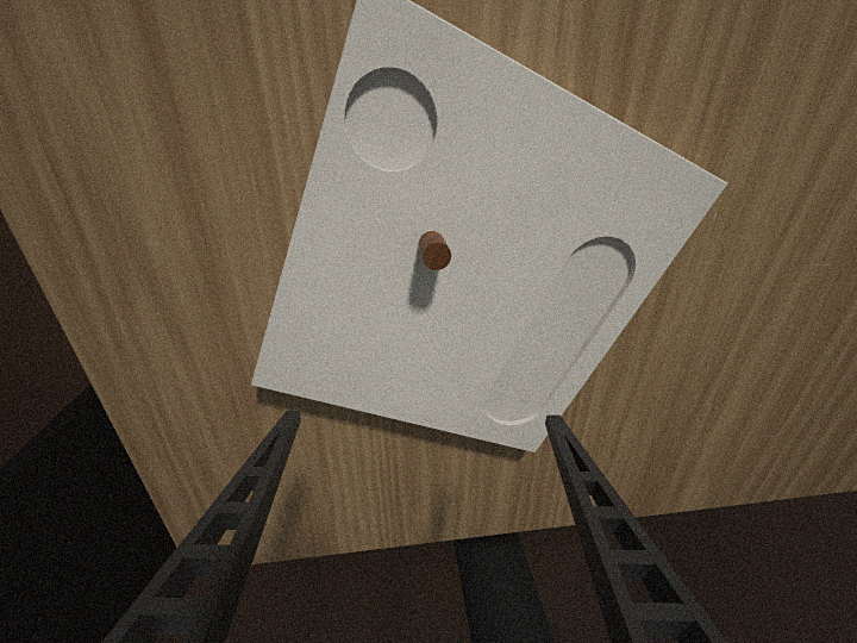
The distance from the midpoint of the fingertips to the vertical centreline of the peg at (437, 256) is 45 mm.
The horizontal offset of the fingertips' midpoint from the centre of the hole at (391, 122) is 89 mm.
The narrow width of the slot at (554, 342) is 36 mm.
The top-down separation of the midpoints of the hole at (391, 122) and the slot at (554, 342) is 122 mm.
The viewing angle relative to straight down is 29 deg.
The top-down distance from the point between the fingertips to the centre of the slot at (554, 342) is 71 mm.
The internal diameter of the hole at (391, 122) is 33 mm.
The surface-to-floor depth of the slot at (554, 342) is 3 mm.
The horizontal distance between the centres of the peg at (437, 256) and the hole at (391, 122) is 47 mm.
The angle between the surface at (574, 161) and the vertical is 90 deg.
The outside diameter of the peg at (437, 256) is 11 mm.
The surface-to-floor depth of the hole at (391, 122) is 4 mm.
